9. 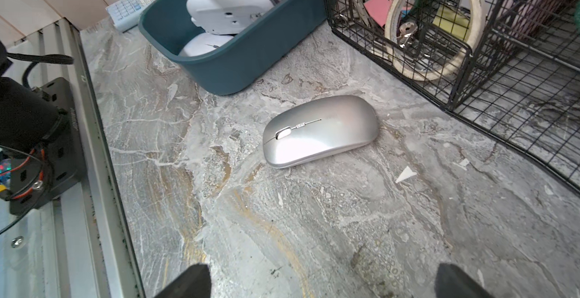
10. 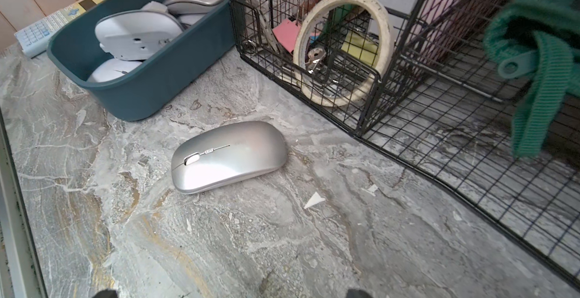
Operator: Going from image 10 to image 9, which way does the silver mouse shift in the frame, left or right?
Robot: Right.
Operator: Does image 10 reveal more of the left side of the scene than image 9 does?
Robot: No.
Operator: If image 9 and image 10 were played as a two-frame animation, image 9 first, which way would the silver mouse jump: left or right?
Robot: Left.
